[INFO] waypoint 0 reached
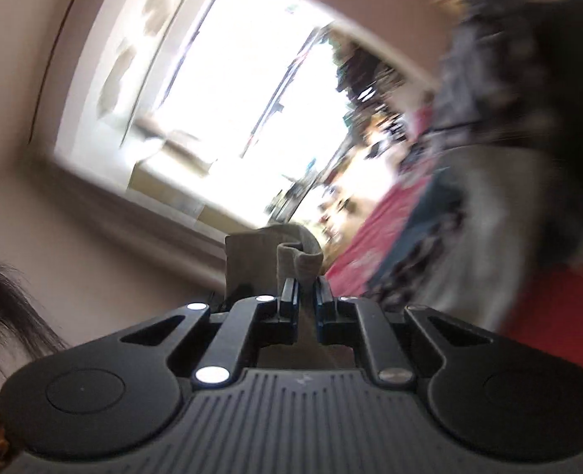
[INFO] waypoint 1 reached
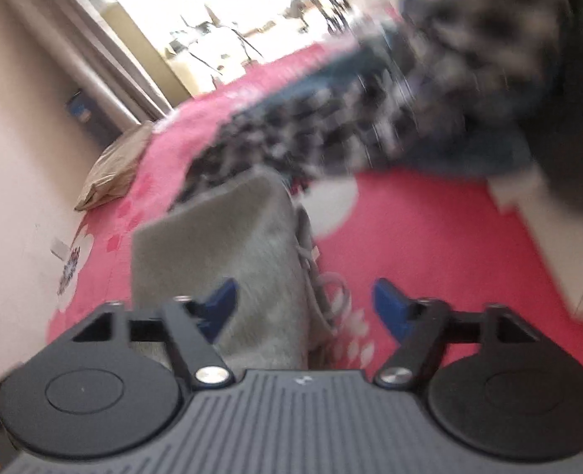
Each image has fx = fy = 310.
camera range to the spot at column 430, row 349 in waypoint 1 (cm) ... 6.6
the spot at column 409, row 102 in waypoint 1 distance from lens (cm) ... 30.8
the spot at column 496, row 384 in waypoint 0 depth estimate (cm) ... 5.0
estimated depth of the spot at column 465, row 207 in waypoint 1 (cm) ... 27.5
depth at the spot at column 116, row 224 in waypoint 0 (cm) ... 210.6
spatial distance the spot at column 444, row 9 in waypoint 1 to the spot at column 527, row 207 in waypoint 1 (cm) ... 21.1
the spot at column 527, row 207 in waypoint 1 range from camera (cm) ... 22.9
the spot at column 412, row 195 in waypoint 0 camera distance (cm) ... 74.1
